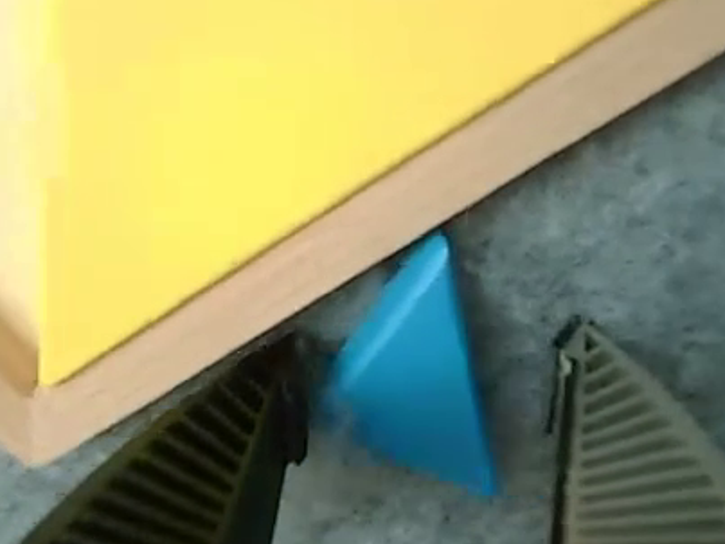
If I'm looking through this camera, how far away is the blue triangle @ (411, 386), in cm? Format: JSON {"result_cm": 11.4}
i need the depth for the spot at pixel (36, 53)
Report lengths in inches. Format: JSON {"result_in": 3.6}
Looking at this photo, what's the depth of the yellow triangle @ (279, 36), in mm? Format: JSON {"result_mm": 86}
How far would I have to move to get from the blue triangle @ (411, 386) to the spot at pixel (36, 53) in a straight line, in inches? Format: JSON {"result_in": 2.5}
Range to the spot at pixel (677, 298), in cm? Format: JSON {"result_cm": 11.5}
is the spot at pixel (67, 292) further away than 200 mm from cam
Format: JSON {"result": false}
